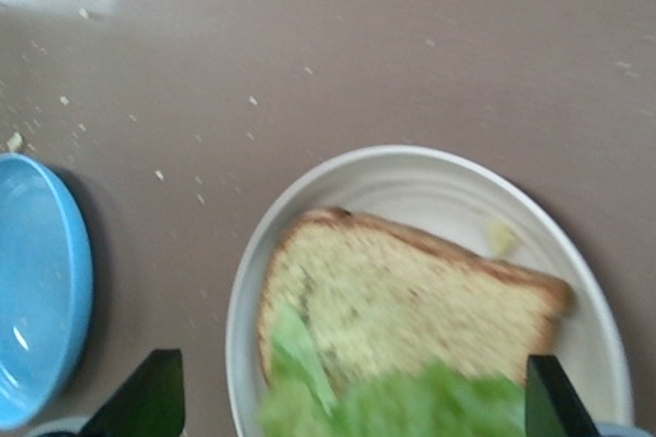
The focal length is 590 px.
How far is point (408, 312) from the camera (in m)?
0.256
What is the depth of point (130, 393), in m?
0.125
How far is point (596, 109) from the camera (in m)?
0.244
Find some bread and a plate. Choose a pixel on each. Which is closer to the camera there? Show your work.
Bread: at (389, 298), depth: about 26.1 cm
Plate: at (17, 275), depth: about 46.3 cm
Comparison: 26.1 < 46.3
Answer: bread
